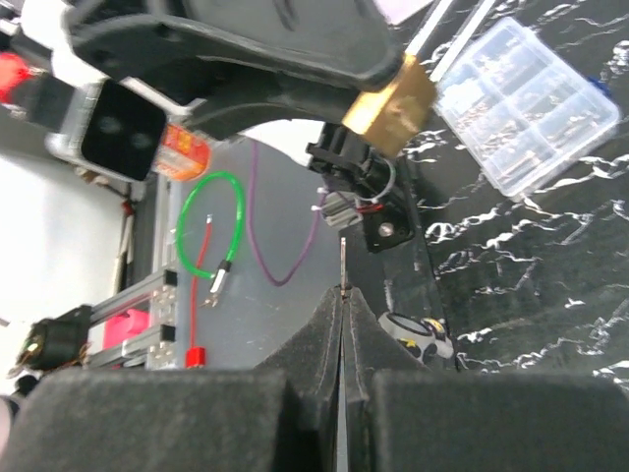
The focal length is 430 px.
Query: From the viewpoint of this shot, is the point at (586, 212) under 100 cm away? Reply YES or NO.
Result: YES
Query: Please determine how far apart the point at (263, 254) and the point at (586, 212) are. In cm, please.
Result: 47.0
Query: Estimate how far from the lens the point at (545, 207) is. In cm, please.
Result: 44.7
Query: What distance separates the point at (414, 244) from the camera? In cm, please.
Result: 53.9
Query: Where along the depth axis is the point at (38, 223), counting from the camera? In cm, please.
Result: 228.0
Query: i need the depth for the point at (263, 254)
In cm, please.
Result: 71.2
